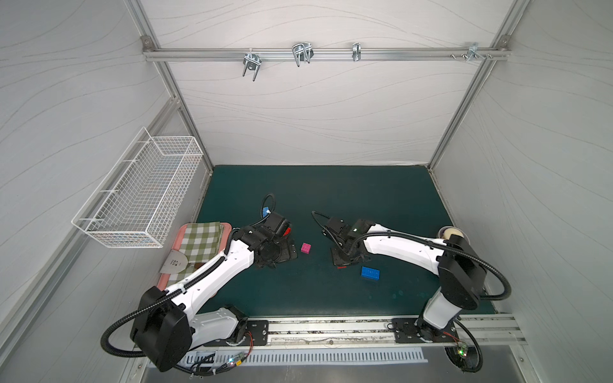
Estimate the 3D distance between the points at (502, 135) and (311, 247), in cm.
80.6
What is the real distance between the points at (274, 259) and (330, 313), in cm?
28.7
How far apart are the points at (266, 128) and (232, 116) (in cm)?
15.5
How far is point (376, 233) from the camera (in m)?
0.587
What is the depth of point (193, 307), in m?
0.426
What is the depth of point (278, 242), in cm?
74.3
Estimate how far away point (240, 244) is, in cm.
55.0
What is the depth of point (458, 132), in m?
1.081
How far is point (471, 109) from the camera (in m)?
0.986
